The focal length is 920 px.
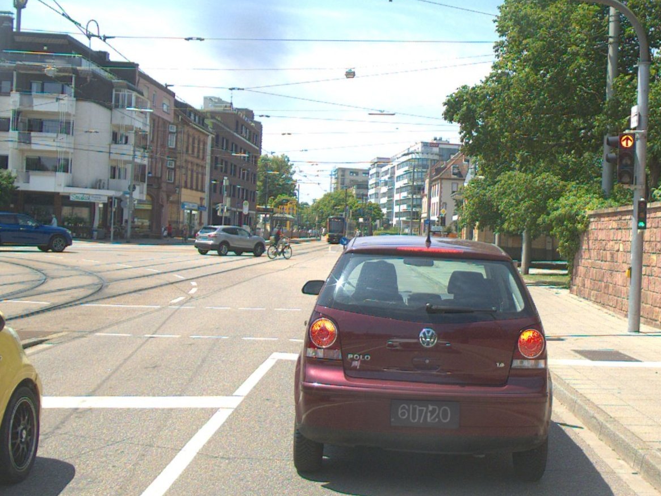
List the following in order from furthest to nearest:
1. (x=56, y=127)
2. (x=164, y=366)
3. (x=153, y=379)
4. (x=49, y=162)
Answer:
(x=49, y=162)
(x=56, y=127)
(x=164, y=366)
(x=153, y=379)

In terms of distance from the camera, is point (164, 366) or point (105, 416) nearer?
point (105, 416)

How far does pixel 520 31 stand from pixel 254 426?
19.3 m

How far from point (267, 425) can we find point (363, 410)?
1.99 metres

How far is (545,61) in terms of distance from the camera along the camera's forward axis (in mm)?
24151

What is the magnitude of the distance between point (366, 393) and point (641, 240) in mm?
12957

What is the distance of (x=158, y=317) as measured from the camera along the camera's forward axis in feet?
51.2

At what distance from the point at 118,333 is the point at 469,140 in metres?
18.4

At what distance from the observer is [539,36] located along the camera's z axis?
2353cm

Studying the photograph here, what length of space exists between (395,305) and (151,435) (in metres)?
2.00

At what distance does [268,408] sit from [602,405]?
2.87 metres

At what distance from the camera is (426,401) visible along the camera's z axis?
541 cm

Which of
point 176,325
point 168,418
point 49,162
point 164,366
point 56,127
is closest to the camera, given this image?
point 168,418

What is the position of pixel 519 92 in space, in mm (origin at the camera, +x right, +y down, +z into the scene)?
(5282, -4145, 25301)

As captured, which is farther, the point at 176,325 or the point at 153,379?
the point at 176,325

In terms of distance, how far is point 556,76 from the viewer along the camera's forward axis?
957 inches

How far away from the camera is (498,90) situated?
26504 millimetres

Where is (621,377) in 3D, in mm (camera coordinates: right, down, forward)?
(3047, 1296, 9397)

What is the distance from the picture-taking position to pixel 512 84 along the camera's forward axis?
1039 inches

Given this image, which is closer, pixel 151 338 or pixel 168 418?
pixel 168 418

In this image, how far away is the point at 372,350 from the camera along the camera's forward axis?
17.7 ft

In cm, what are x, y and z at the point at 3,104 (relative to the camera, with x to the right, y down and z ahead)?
(-2492, -1048, 7265)

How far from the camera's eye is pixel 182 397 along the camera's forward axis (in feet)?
27.0
